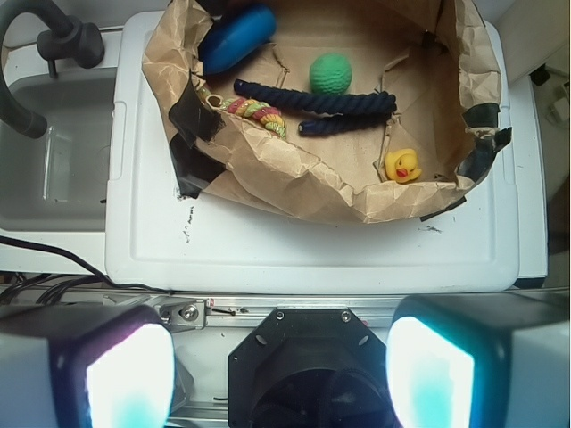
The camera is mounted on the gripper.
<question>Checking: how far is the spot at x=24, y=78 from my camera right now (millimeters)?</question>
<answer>306</answer>
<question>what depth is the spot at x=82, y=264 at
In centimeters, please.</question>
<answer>28.7</answer>
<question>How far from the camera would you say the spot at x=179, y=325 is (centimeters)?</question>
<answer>27.9</answer>
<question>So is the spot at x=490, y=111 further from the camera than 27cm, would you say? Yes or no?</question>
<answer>No.</answer>
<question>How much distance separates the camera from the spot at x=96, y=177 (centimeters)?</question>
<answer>29.8</answer>
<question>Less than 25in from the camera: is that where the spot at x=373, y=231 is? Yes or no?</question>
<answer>Yes.</answer>
